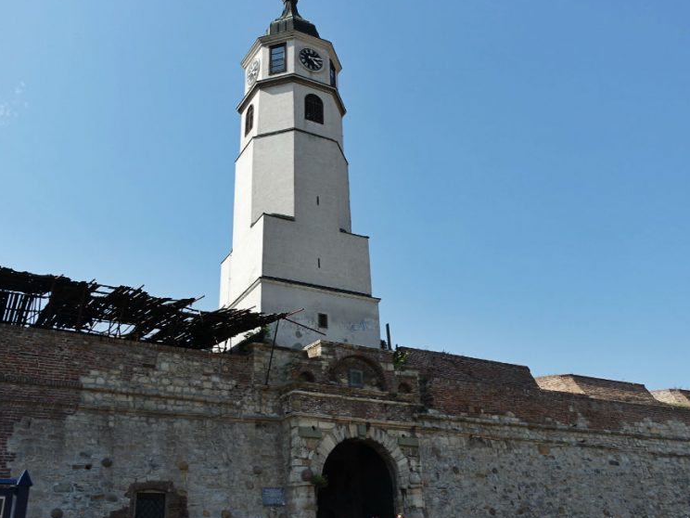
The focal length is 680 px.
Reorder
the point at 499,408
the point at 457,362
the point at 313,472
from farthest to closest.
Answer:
the point at 457,362, the point at 499,408, the point at 313,472

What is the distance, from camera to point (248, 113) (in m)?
25.4

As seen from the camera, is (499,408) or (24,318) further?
(499,408)

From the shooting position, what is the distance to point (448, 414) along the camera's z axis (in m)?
17.8

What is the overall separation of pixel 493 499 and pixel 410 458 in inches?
118

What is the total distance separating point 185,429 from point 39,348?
334 cm

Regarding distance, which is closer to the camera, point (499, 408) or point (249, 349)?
point (249, 349)

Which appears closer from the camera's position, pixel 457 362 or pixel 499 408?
pixel 499 408

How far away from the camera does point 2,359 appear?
514 inches

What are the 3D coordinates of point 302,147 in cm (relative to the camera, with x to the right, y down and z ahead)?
(-147, -389, 2376)

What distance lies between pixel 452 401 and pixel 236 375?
6054 mm

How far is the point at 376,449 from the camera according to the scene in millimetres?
16276

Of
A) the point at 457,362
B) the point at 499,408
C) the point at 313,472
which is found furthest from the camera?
the point at 457,362

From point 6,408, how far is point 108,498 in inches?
98.8

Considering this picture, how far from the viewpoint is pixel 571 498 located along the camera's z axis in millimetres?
19168

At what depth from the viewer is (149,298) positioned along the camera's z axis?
14965mm

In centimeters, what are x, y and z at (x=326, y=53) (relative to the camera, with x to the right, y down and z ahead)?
(-69, -786, 2607)

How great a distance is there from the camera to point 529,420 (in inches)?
773

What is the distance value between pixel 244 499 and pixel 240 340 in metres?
6.39

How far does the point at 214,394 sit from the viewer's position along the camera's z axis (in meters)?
15.0

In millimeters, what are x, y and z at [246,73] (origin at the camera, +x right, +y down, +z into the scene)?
(-3820, -7166, 26417)

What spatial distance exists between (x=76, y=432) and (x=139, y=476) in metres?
1.49

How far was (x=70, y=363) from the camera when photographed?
13.7 m
